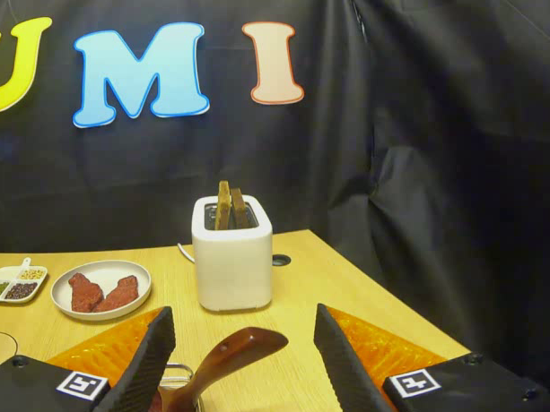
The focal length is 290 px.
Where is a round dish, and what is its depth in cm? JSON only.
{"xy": [103, 272], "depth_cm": 54.9}
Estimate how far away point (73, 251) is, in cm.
68.5
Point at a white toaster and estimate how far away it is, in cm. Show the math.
Location: (231, 252)
Opposite edges: (193, 254), (271, 252)
Size in the image = sqrt((271 - 193)^2 + (254 - 252)^2) = 78 px
Physical size ≈ 11.4 cm
Depth = focal length * physical size / size in the image = 290 * 11.4 / 78 = 42.4 cm
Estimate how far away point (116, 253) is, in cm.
66.2
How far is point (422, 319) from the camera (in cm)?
35.7
